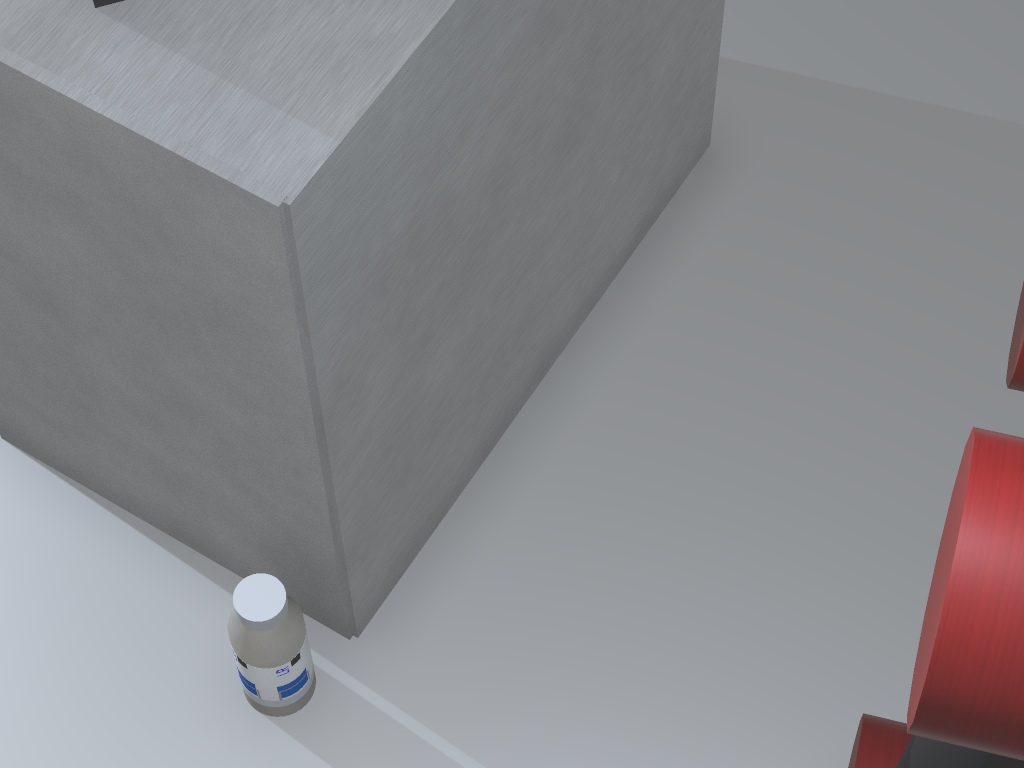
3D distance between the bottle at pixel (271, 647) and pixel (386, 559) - 0.11 m
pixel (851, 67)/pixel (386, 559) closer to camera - pixel (386, 559)
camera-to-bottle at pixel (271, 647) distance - 1.35 m
